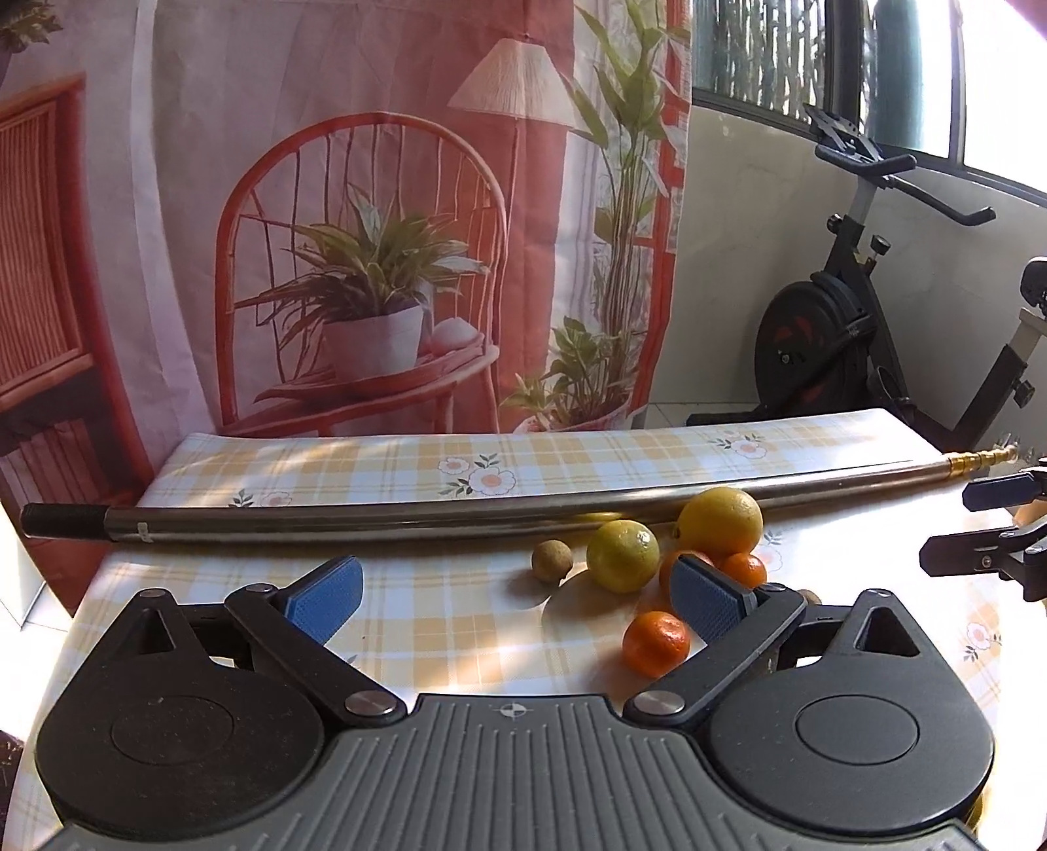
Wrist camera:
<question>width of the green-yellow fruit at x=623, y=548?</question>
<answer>4.6 centimeters.</answer>
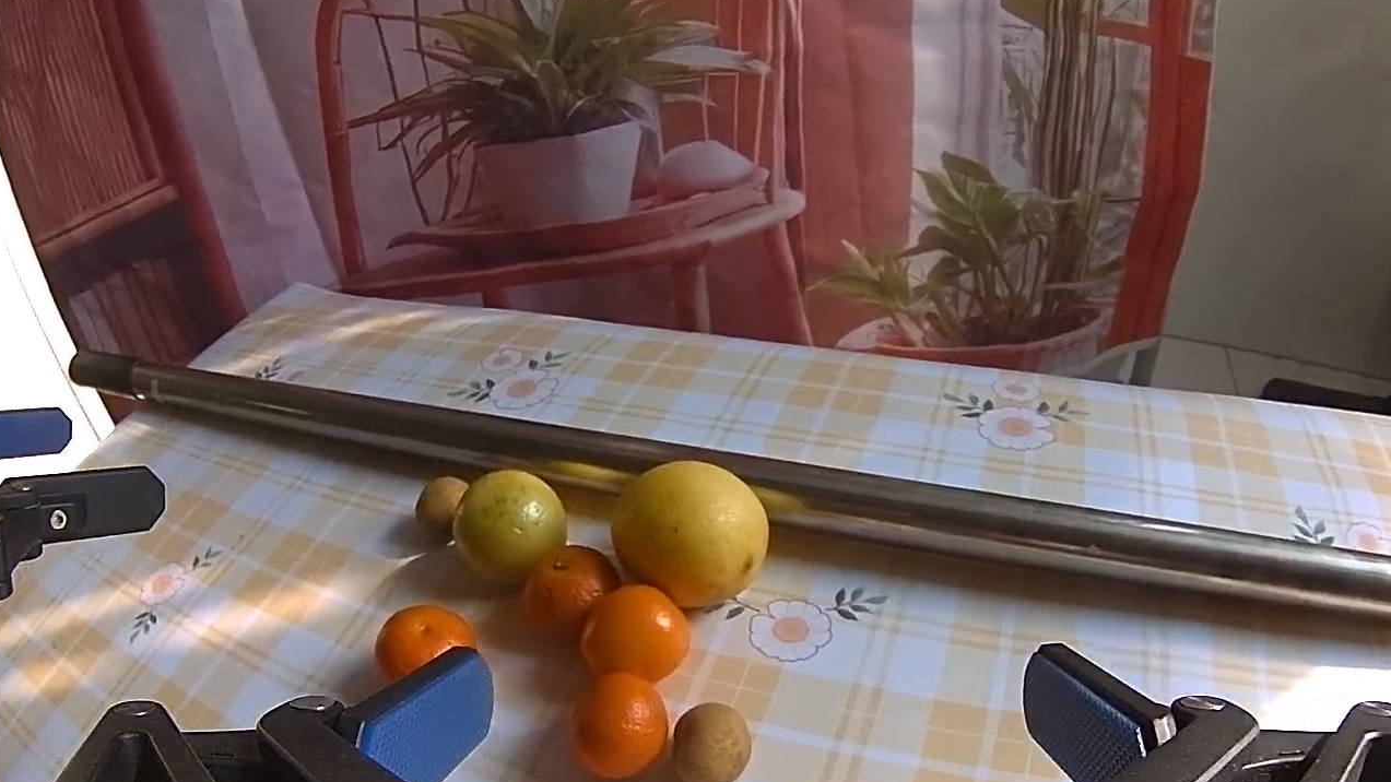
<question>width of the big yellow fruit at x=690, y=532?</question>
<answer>5.8 centimeters.</answer>
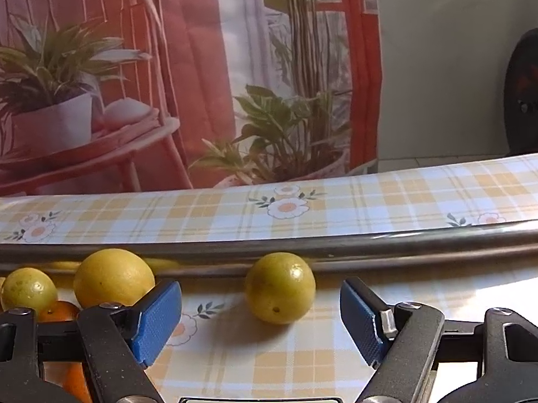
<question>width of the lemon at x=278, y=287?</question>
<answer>4.5 centimeters.</answer>
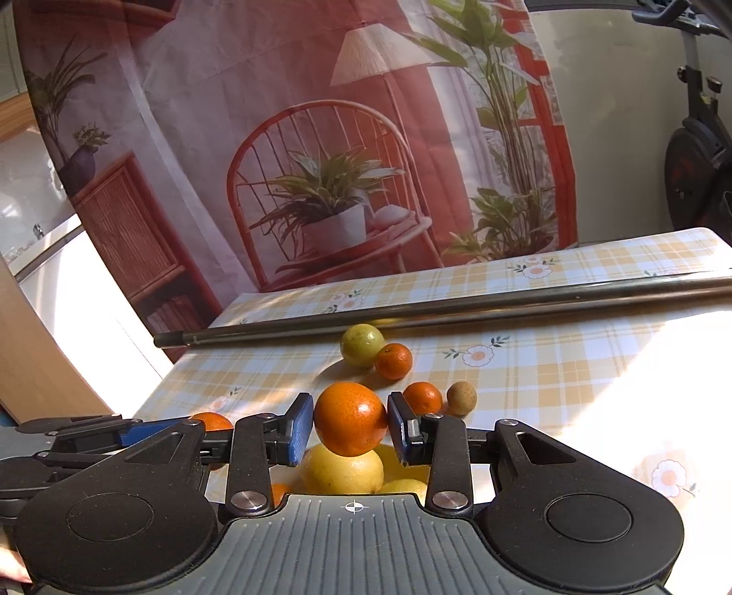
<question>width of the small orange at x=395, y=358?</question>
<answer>3.5 centimeters.</answer>
